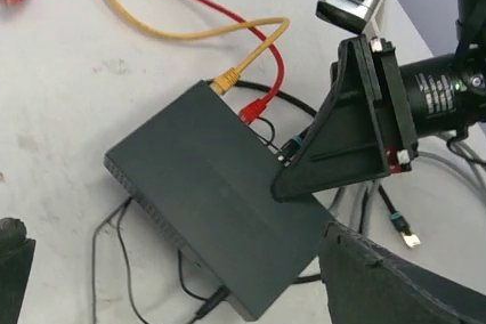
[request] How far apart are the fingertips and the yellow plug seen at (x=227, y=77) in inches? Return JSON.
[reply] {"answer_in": 12.0}
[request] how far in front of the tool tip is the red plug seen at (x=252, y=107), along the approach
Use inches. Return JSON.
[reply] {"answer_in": 9.9}
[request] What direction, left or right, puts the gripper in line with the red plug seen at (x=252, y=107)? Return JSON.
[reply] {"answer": "right"}
